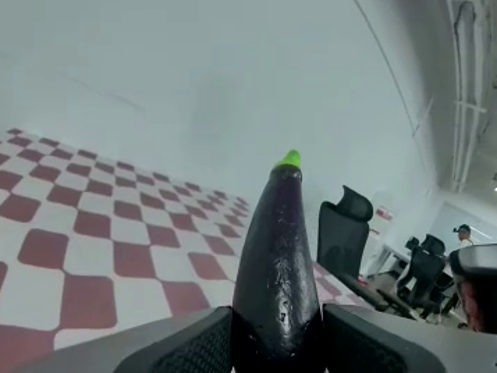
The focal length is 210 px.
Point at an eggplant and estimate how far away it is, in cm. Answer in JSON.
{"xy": [276, 343], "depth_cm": 9.1}
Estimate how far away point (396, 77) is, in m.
1.264
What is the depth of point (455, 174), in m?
2.919
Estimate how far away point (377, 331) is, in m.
0.071
